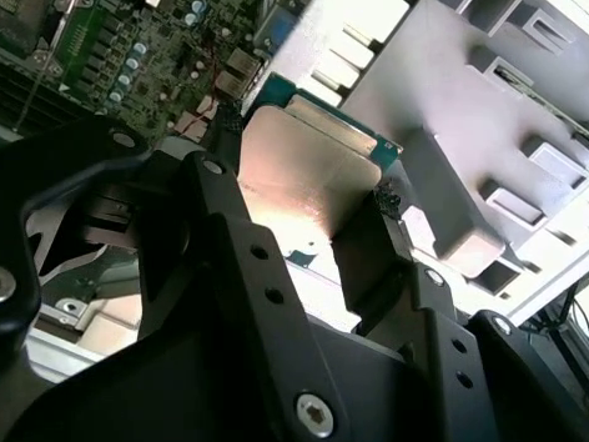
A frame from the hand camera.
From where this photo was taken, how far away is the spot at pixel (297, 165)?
5.6 inches.

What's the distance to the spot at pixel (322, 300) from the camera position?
19.4 inches.

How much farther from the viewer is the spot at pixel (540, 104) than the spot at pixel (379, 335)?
10.5 inches.

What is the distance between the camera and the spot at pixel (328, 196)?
5.9 inches.

